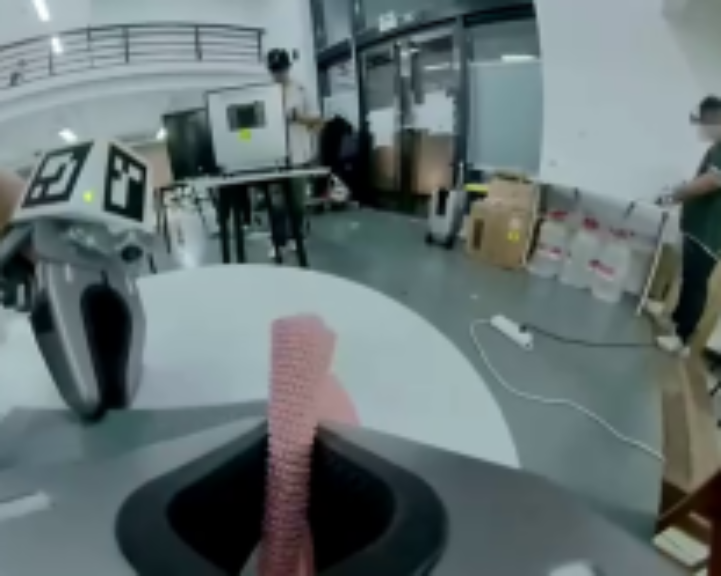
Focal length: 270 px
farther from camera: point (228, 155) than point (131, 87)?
No.
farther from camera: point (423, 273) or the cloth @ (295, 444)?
Point (423, 273) is deeper.
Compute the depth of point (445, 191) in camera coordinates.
Depth: 2.51 m.
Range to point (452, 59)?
Roughly 2.78 m.
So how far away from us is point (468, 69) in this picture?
Point (468, 69) sits about 2.74 m away.
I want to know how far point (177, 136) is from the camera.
I'd estimate 1.37 m.
